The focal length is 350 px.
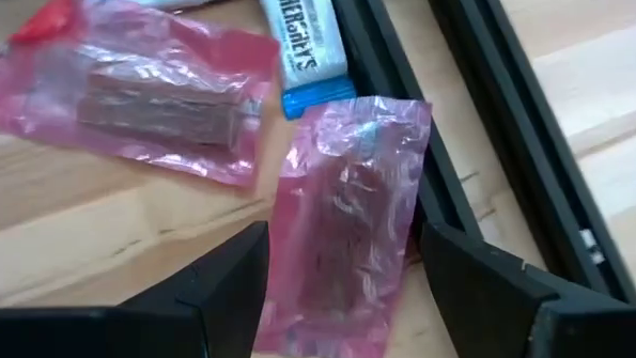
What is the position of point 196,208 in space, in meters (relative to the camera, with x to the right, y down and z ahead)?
(-0.051, 0.012, 0.144)

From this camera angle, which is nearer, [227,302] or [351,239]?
[227,302]

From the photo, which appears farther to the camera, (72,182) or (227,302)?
(72,182)

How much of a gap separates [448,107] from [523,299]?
4.65 inches

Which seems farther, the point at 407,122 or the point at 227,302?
the point at 407,122

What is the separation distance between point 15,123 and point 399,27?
6.81 inches

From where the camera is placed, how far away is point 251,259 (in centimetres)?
8.4

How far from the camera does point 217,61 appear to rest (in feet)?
0.467

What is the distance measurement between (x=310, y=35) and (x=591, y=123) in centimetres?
14.2

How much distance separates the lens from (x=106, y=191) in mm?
140

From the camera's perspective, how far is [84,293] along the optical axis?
0.134 m

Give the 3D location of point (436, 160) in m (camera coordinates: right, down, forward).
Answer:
(0.049, -0.008, 0.144)

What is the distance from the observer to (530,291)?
63mm

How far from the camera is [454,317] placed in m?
0.086

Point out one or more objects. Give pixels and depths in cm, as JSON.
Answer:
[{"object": "pink packet", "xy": [342, 229], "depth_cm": 13.5}]

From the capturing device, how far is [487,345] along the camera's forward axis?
7.2 centimetres

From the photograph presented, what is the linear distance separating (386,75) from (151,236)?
118mm

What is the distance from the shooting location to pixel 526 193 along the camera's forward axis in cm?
15.4
